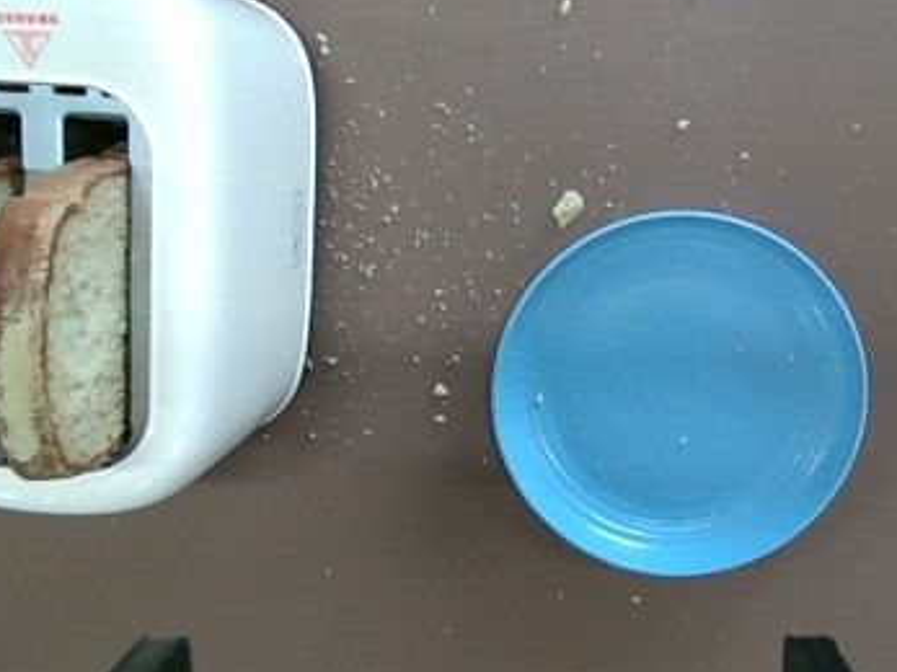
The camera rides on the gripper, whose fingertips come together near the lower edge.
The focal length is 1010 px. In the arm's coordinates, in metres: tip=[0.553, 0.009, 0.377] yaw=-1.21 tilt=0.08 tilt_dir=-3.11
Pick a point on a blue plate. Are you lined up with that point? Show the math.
Blue plate: pixel (681, 370)
Where the gripper would land: (551, 286)
Error right in the image ≈ 0.068 m
Error up in the image ≈ -0.049 m
Image right, in the arm's axes = (cos(yaw), sin(yaw)) = (cos(-1.21), sin(-1.21)) = (0.353, -0.936)
Image up, in the arm's axes = (-sin(yaw), cos(yaw)) = (0.936, 0.353)
Move = error right × image right + error up × image up = 0.068 × (0.353, -0.936) + (-0.049) × (0.936, 0.353) = (-0.022, -0.081) m
New position = tip + move = (0.553, 0.009) + (-0.022, -0.081) = (0.531, -0.072) m
Length of the move = √((-0.022)² + (-0.081)²) = 0.084 m
Lined up (within 0.02 m)? 0.084 ≥ 0.02, so no
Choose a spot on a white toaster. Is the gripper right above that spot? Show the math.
White toaster: pixel (37, 55)
Where the gripper would land: (551, 286)
Error right in the image ≈ -0.184 m
Error up in the image ≈ 0.114 m
Image right, in the arm's axes = (cos(yaw), sin(yaw)) = (cos(-1.21), sin(-1.21)) = (0.353, -0.936)
Image up, in the arm's axes = (-sin(yaw), cos(yaw)) = (0.936, 0.353)
Move = error right × image right + error up × image up = -0.184 × (0.353, -0.936) + 0.114 × (0.936, 0.353) = (0.042, 0.212) m
New position = tip + move = (0.553, 0.009) + (0.042, 0.212) = (0.595, 0.221) m
Length of the move = √(0.042² + 0.212²) = 0.216 m
Lined up (within 0.02 m)? 0.216 ≥ 0.02, so no
